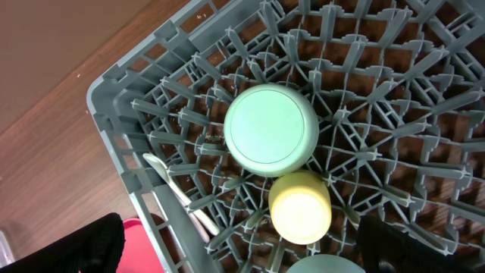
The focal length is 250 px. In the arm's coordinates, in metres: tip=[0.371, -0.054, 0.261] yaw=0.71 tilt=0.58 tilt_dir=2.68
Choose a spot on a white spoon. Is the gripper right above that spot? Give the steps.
White spoon: at (155, 162)
Where the gripper would land: (280, 186)
Error right in the image ~ -0.184 m
Error up in the image ~ 0.022 m
Image right, in the arm's axes = (cos(yaw), sin(yaw)) = (cos(0.71), sin(0.71)) = (0.758, 0.652)
Image up, in the arm's axes = (-sin(yaw), cos(yaw)) = (-0.652, 0.758)
Move = error right * image right + error up * image up = -0.184 * (0.758, 0.652) + 0.022 * (-0.652, 0.758) = (-0.154, -0.103) m
Goal = tip + move = (0.371, -0.054) + (-0.154, -0.103) = (0.217, -0.157) m
Distance to move = sqrt((-0.154)**2 + (-0.103)**2) = 0.185 m
Lined up (within 0.02 m)? 0.185 >= 0.02, so no
